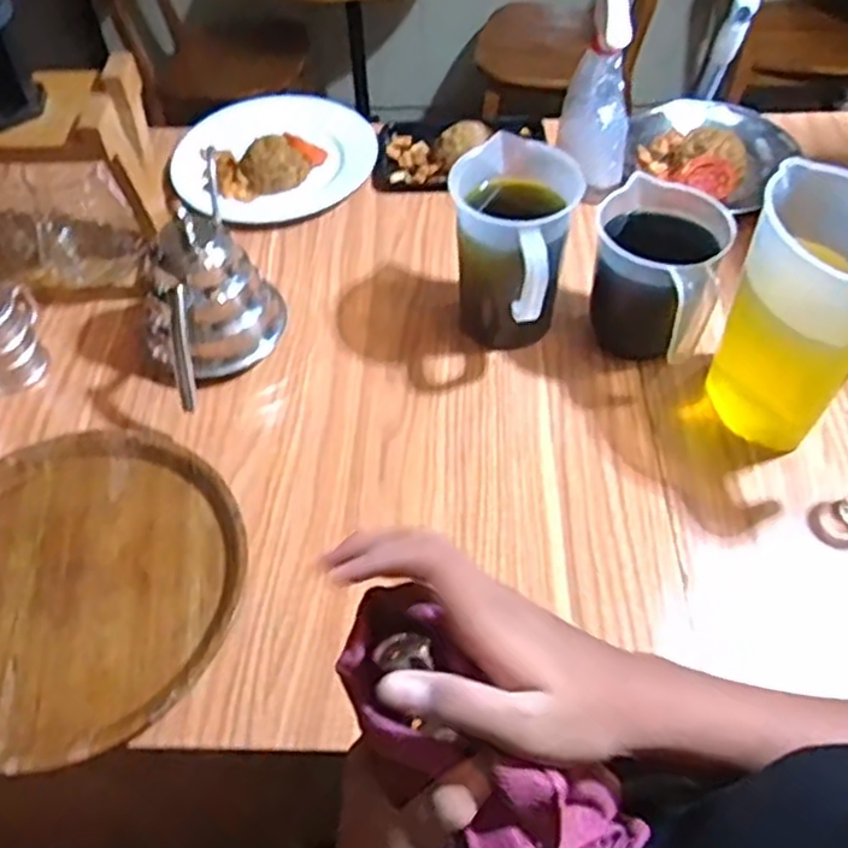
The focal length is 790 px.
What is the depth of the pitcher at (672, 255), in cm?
75.1
